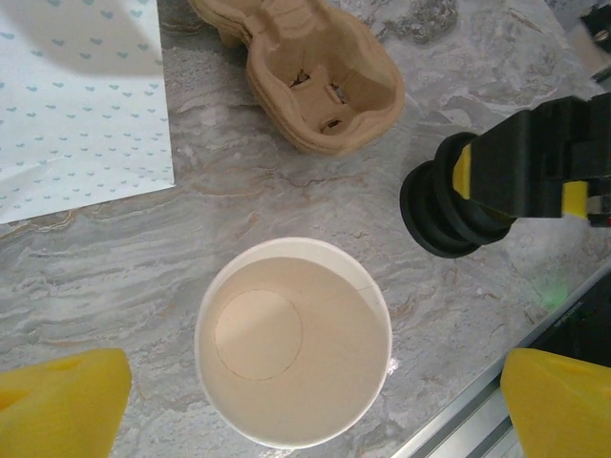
**what depth is the open white paper cup at <294, 342> at
Use mm.**
About 263 mm.

**I want to know how far the marble table at <143, 258> is from the camera. Use mm.**
About 253 mm.

**Tell me how far into the scene pixel <133, 445> sits, measured from the camera. Use mm.**
About 225 mm.

**What's the distance from my viewpoint to pixel <495, 322>? Use mm.**
About 323 mm.

**Find the distance between pixel <127, 155> and the camera. Use mm.**
About 213 mm.

**How far does the camera sit from pixel <381, 119>? Use mm.**
About 268 mm.

